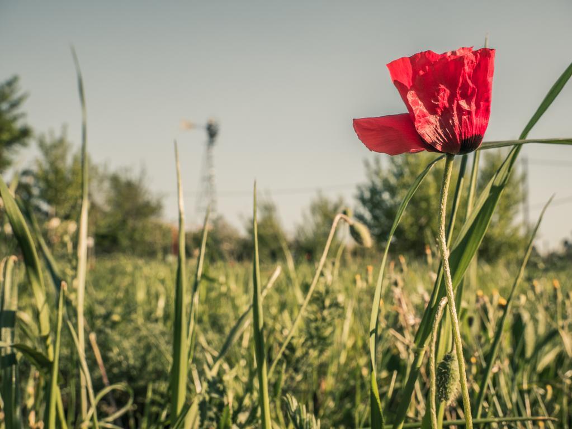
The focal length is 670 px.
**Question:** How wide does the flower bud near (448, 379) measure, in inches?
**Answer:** 0.4 inches.

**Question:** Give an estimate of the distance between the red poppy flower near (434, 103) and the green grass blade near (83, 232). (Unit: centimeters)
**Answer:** 23.0 centimeters.

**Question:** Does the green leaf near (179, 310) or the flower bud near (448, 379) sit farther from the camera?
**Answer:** The green leaf.

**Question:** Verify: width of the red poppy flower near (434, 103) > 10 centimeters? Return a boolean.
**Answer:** False

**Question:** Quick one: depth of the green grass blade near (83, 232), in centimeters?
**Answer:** 40.7 centimeters.

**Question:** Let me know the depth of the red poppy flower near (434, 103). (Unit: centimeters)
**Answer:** 28.2 centimeters.

